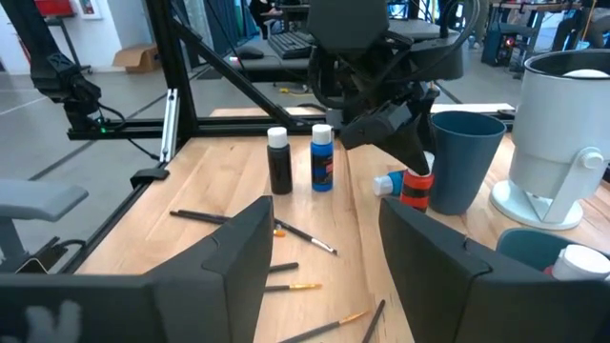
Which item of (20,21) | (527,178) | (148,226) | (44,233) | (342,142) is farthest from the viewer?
(44,233)

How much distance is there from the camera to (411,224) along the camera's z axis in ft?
0.272

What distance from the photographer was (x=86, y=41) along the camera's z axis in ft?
14.989

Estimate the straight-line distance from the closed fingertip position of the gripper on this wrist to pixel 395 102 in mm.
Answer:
227

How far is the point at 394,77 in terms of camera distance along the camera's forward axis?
0.997 ft

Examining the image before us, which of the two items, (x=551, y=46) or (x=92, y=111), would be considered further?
(x=551, y=46)

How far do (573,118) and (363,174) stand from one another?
273 mm

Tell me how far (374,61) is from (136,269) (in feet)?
1.139

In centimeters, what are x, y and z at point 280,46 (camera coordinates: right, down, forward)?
(-7.8, -46.0, 111.5)

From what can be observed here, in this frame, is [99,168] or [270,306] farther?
[99,168]

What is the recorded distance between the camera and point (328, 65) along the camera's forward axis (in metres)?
0.323

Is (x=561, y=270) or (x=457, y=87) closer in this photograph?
(x=561, y=270)

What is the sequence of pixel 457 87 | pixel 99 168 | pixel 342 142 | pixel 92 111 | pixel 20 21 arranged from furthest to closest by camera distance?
1. pixel 457 87
2. pixel 99 168
3. pixel 92 111
4. pixel 20 21
5. pixel 342 142

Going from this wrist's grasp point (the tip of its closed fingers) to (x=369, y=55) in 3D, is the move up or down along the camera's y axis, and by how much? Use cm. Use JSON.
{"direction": "up", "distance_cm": 13.5}

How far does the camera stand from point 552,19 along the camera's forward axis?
3.720 m

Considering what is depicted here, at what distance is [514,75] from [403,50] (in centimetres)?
455.4

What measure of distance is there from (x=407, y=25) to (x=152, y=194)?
42.8cm

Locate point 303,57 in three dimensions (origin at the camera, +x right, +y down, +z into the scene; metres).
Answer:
(0.004, -0.392, 1.047)

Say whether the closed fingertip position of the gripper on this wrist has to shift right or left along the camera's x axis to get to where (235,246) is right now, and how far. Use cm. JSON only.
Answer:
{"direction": "left", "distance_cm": 2.5}

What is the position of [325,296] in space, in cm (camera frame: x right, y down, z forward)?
(2.3, 12.5, 31.3)

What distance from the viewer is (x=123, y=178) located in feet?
7.137

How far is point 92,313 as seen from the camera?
0.036 metres

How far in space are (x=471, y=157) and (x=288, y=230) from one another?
9.30 inches

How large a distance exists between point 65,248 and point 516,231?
477mm

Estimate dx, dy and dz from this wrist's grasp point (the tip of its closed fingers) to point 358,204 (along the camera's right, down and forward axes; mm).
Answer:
(70, 26, 334)

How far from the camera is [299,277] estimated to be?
1.098ft

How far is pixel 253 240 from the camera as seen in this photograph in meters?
0.076
